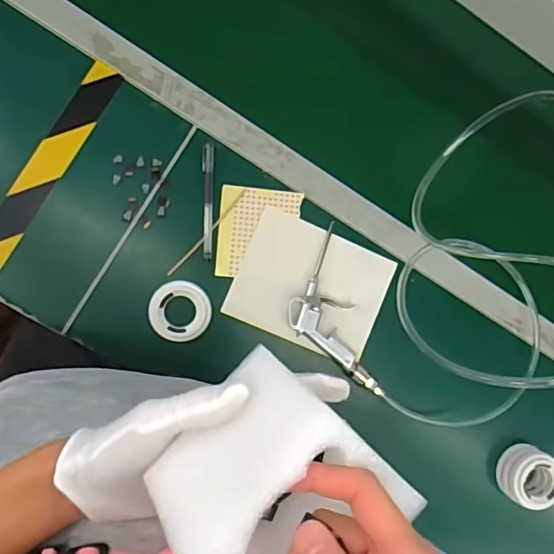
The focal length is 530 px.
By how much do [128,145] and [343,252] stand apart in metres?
0.296

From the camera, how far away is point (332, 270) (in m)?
0.674

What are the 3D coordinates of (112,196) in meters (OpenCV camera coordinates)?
(-0.199, -0.097, 0.637)

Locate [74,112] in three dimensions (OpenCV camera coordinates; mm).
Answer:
(-244, -198, 636)

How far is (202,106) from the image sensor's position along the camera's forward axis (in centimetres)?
65.7

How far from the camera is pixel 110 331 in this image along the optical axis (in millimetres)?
631

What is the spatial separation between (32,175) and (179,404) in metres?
0.457

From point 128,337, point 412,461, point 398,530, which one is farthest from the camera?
point 412,461

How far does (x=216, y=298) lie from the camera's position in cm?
65.5

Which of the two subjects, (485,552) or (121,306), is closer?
(121,306)

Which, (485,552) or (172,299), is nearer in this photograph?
(172,299)

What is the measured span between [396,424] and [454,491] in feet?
0.431

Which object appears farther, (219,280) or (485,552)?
(485,552)

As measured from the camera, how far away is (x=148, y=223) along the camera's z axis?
643 mm

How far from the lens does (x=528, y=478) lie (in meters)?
0.700

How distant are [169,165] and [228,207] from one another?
8.9 cm

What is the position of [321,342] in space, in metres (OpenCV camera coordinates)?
(0.056, 0.082, 0.665)

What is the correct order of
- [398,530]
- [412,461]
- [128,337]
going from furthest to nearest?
[412,461], [128,337], [398,530]

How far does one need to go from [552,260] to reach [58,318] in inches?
21.34

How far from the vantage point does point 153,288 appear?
2.112ft

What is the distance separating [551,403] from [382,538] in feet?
2.038

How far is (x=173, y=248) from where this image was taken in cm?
64.8

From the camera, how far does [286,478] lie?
238 millimetres
